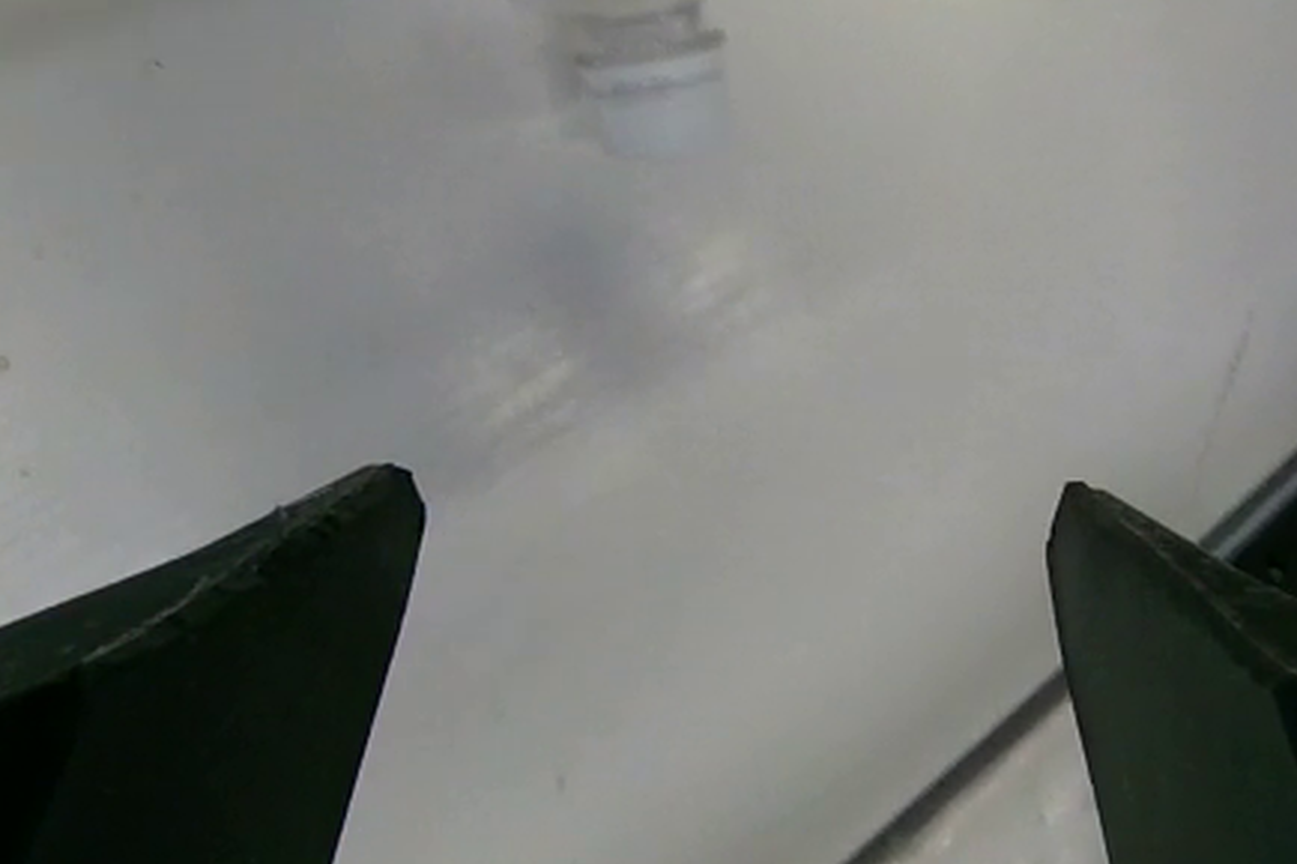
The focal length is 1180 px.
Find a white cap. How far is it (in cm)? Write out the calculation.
Pixel: (661, 109)
Edges: (593, 114), (726, 95)
Apparent span = sqrt((726 - 593)**2 + (114 - 95)**2) = 134 px
Actual span ~ 2.8 cm
Depth = focal length * actual span / apparent span = 1180 * 2.8 / 134 = 24.7 cm
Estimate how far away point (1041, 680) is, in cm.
44.7
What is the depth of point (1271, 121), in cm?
45.0
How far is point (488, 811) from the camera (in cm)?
31.0
